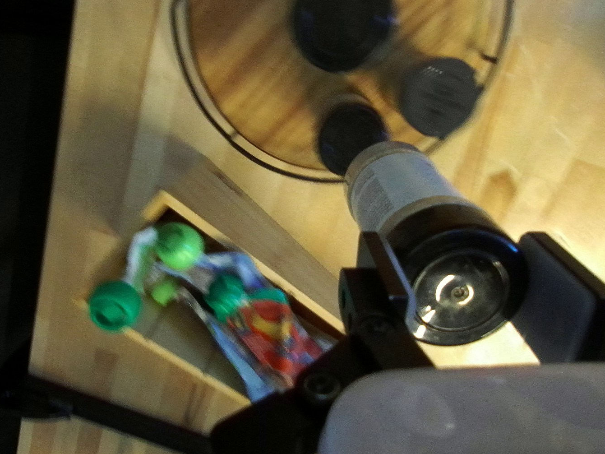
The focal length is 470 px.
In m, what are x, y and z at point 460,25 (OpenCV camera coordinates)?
(0.117, -0.151, 0.366)

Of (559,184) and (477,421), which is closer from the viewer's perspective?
(477,421)

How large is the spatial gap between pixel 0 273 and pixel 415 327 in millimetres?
692

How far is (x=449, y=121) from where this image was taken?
0.908ft

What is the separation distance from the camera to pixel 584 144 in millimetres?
415

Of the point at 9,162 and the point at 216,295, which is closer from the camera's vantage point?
the point at 216,295

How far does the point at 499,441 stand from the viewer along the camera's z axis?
2.81 inches

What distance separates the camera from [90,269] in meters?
0.482

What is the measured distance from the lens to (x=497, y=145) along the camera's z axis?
0.419 metres

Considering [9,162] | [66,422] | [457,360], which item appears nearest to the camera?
[457,360]

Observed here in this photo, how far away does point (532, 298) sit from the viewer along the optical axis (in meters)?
0.151

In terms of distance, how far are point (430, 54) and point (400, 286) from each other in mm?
299

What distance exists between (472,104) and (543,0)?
0.174 metres

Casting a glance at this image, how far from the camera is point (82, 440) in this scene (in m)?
0.567

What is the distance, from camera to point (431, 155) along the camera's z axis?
42.4 cm

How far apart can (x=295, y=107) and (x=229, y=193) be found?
93 millimetres

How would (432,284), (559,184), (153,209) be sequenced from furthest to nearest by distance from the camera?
1. (559,184)
2. (153,209)
3. (432,284)

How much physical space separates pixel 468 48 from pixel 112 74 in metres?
0.299

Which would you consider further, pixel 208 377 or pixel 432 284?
pixel 208 377

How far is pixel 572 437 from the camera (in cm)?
7.3

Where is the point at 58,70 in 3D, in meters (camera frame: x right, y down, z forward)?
(-0.350, -0.225, 0.654)

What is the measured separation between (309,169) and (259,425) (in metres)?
0.343

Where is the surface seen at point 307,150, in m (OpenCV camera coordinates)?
(0.004, -0.064, 0.404)
